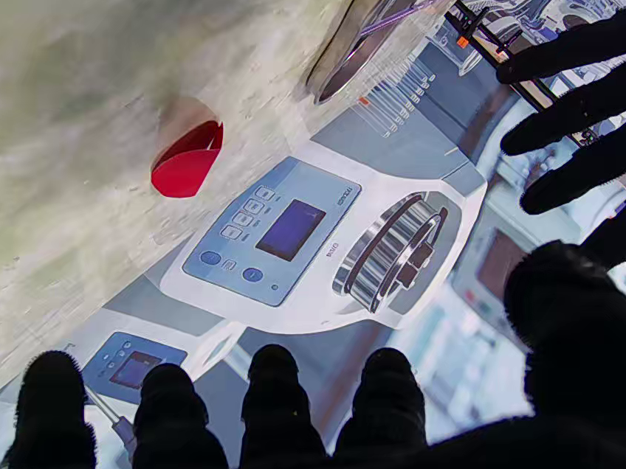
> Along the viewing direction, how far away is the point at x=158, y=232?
418 mm.
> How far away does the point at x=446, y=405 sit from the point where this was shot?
678 mm.
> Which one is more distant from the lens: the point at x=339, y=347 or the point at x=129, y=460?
The point at x=339, y=347.
